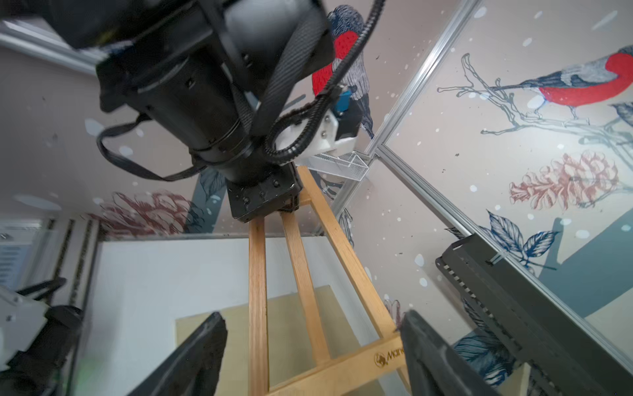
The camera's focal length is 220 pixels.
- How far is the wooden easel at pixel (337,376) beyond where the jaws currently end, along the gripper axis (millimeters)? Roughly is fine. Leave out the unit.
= 41
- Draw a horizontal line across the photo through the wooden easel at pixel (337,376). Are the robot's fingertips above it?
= yes
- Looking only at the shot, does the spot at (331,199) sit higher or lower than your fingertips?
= higher
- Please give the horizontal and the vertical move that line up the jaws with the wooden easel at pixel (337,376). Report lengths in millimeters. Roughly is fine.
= right 18, down 121
